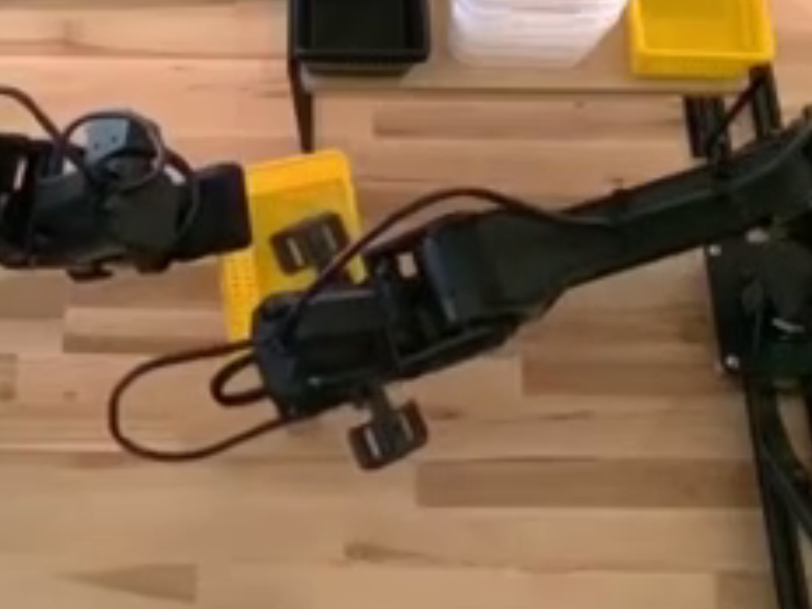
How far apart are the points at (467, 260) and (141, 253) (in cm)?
27.0
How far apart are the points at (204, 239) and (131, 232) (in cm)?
9.3
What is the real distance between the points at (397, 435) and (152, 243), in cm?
22.2
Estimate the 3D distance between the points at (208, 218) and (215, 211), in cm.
0.8
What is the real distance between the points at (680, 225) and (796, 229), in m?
0.08
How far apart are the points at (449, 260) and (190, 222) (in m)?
0.22
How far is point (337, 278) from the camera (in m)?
0.81
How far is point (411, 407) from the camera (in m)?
0.79
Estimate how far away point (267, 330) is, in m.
0.69
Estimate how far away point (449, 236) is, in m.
0.65
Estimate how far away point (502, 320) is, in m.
0.65
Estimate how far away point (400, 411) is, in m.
0.79
